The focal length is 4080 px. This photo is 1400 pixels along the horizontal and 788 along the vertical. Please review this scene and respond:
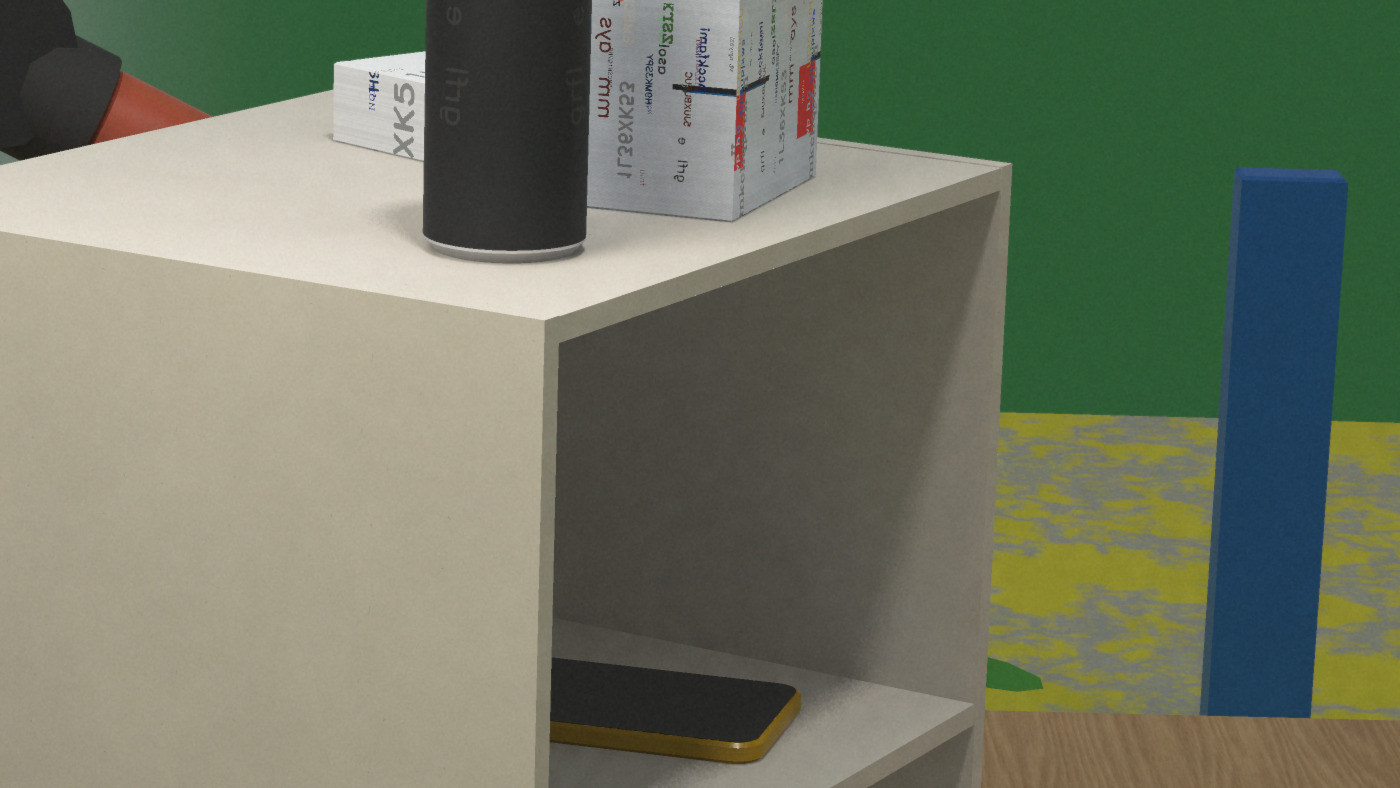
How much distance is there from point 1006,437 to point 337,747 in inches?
185.87

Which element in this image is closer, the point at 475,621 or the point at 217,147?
the point at 475,621

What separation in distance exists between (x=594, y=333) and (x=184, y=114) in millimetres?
281

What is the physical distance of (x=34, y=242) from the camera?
1321 mm

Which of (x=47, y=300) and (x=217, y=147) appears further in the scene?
(x=217, y=147)

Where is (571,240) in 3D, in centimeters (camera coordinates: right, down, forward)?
(-4.1, -4.9, 131.1)

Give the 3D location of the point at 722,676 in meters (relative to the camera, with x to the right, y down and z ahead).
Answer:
(0.009, 0.108, 1.564)

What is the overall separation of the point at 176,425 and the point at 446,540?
0.348 ft

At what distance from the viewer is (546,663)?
125.8 centimetres

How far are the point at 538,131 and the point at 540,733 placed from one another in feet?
0.627

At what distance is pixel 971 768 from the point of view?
1.547 metres

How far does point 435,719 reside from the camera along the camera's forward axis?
1.277 m

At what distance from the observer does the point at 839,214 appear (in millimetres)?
1399

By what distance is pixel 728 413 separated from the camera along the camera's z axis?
5.155 feet

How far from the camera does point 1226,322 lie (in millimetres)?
4494

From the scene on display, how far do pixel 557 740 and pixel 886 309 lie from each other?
0.204m

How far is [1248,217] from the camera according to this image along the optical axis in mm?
4421

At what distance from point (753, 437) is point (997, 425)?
0.334ft

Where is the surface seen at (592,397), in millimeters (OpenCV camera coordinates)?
(-42, 1, 1601)

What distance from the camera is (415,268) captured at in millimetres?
1294
